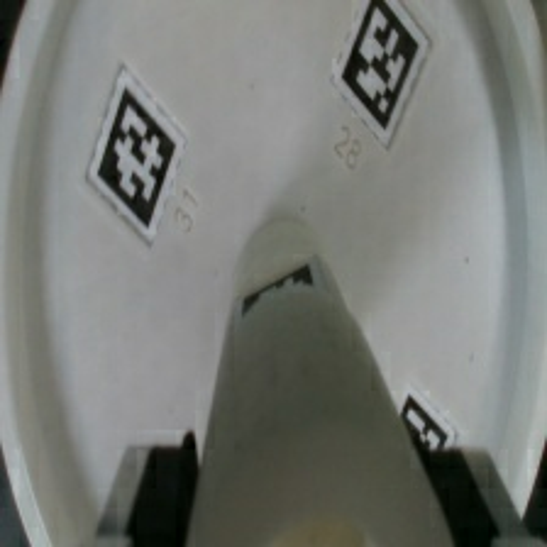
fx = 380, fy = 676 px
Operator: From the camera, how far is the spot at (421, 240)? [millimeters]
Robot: It's 147 mm away.
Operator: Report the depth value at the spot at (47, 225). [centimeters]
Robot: Maybe 13.8 cm.
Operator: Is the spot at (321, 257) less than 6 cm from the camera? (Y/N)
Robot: N
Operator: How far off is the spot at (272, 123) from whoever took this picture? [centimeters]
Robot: Close to 13.9 cm.
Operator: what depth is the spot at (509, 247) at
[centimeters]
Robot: Around 14.8 cm.
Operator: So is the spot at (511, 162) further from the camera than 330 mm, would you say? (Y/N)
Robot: N
